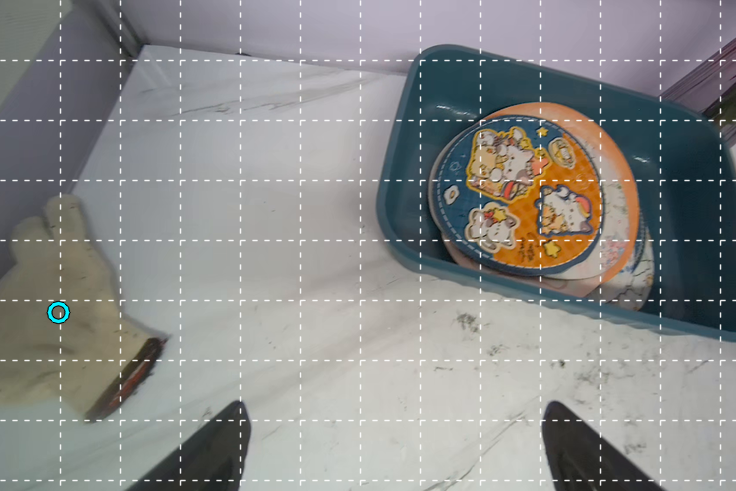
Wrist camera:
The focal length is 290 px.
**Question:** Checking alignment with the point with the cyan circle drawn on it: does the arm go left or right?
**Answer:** left

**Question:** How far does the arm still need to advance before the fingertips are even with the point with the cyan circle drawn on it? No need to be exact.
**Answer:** approximately 137 mm

